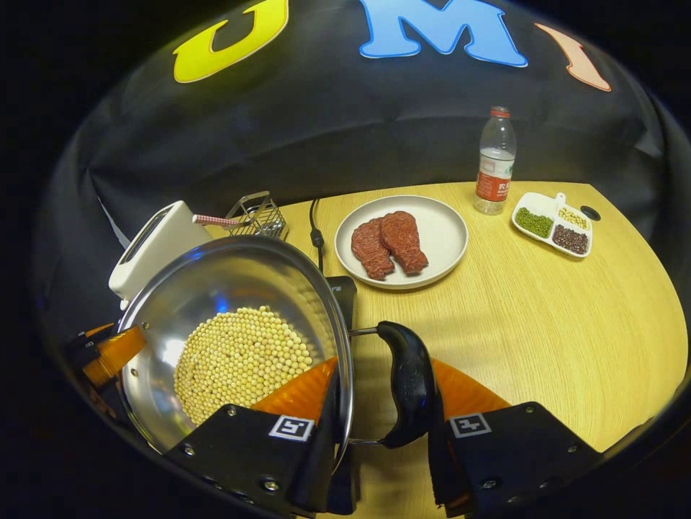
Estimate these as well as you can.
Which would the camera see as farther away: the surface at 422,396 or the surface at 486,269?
The surface at 486,269

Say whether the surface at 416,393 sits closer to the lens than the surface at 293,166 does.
Yes

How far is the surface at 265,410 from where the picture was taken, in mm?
Approx. 72 mm

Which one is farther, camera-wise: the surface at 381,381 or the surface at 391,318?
The surface at 391,318

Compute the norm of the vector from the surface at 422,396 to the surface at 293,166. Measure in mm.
Approx. 516 mm

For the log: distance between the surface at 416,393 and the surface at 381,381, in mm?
Approx. 174 mm

